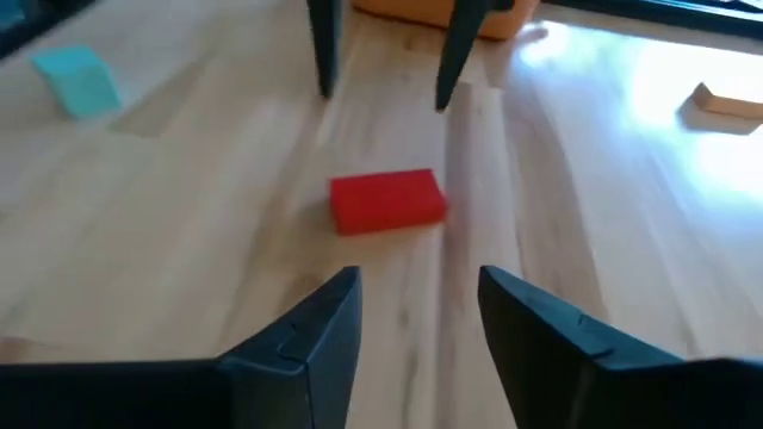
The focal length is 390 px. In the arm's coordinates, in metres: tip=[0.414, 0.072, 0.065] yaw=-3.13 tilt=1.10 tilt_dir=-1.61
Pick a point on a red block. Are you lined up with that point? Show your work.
Red block: at (385, 200)
Spot straight below the gripper: (395, 376)
Offset right in the picture ≈ -0.007 m
Offset up in the picture ≈ 0.087 m
Picture right, in the arm's axes = (cos(yaw), sin(yaw)) = (cos(-3.13), sin(-3.13)) = (-1.000, -0.012)
Picture up, in the arm's axes = (-sin(yaw), cos(yaw)) = (0.012, -1.000)
Move = offset right × picture right + offset up × picture up = -0.007 × (-1.000, -0.012) + 0.087 × (0.012, -1.000) = (0.008, -0.087) m
Target = tip + move = (0.414, 0.072) + (0.008, -0.087) = (0.422, -0.015) m
Length of the move = √(0.008² + (-0.087)²) = 0.087 m
Lined up (within 0.02 m)? 0.087 ≥ 0.02, so no
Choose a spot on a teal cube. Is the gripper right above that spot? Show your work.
Teal cube: at (75, 72)
Spot straight below the gripper: (395, 376)
Offset right in the picture ≈ -0.191 m
Offset up in the picture ≈ 0.150 m
Picture right, in the arm's axes = (cos(yaw), sin(yaw)) = (cos(-3.13), sin(-3.13)) = (-1.000, -0.012)
Picture up, in the arm's axes = (-sin(yaw), cos(yaw)) = (0.012, -1.000)
Move = offset right × picture right + offset up × picture up = -0.191 × (-1.000, -0.012) + 0.150 × (0.012, -1.000) = (0.193, -0.148) m
Target = tip + move = (0.414, 0.072) + (0.193, -0.148) = (0.607, -0.076) m
Length of the move = √(0.193² + (-0.148)²) = 0.243 m
Lined up (within 0.02 m)? 0.243 ≥ 0.02, so no
